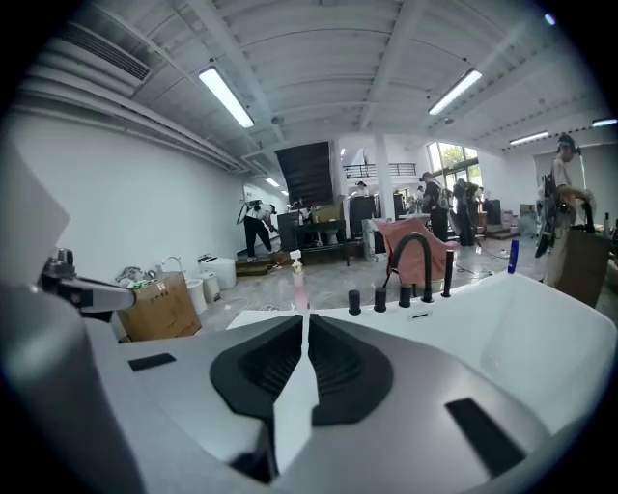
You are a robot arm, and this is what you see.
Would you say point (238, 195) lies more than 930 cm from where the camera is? No.
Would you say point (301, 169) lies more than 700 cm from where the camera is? No.
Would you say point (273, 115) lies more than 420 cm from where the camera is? No.
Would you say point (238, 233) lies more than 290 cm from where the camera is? Yes.
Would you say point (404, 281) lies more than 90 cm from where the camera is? Yes.
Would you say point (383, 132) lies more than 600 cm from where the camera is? No.
